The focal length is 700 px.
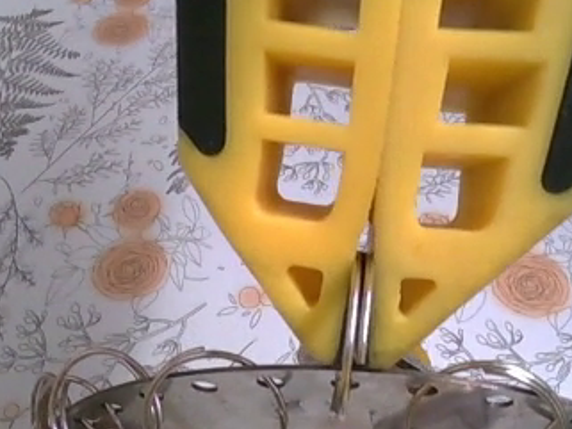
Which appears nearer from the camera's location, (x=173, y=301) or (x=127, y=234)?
(x=173, y=301)

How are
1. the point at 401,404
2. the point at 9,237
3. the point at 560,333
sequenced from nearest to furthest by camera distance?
1. the point at 401,404
2. the point at 560,333
3. the point at 9,237

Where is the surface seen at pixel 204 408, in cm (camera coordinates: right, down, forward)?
(-1.3, 3.2, 11.2)

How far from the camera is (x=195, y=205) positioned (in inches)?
15.18

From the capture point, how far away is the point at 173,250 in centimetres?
36.5

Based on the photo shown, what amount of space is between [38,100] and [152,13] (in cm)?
11.4

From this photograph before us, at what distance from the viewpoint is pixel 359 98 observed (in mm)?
82

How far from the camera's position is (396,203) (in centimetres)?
8.6

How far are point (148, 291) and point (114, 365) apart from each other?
1.72 inches

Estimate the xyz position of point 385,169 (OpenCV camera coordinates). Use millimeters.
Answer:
(12, -5, 85)

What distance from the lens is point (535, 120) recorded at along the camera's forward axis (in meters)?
0.081

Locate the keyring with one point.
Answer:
[225, 408]

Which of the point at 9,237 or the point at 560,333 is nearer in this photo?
the point at 560,333

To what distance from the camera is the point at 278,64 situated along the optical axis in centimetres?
8.5

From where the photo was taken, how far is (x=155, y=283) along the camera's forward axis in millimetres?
351

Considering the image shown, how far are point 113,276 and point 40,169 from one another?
9.6 centimetres

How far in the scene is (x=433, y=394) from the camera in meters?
0.102

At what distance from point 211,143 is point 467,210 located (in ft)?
0.118
